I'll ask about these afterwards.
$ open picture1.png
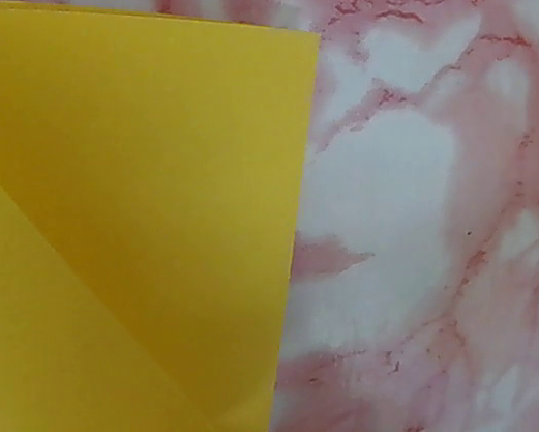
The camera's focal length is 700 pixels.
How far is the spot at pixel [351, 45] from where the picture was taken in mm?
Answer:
111
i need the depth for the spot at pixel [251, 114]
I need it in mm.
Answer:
102
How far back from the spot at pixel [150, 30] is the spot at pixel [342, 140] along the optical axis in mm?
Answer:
25
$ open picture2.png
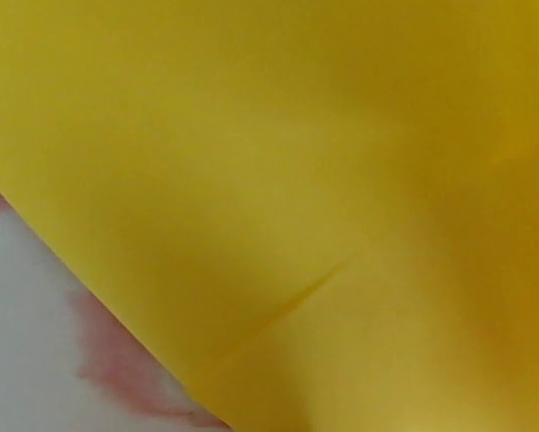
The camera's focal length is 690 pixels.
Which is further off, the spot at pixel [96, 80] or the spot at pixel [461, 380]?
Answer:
spot at pixel [461, 380]
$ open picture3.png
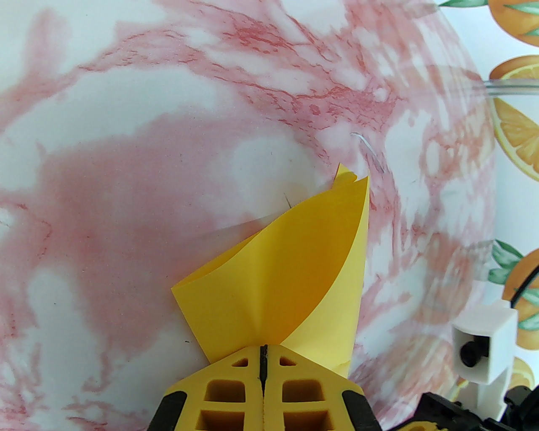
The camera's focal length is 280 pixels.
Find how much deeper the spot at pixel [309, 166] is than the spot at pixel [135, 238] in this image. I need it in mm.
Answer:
33
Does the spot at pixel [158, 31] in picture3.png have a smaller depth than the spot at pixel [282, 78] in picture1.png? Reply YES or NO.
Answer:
YES
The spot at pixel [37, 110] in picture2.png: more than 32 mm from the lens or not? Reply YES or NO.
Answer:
YES
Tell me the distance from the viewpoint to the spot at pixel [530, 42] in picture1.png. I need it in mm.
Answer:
138
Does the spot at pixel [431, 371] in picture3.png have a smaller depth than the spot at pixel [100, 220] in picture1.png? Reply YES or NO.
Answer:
NO
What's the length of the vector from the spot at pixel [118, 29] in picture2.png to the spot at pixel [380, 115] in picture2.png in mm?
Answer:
31
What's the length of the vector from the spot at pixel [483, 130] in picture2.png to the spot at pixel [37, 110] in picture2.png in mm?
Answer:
52
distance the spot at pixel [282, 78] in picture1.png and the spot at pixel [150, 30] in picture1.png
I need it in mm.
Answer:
23
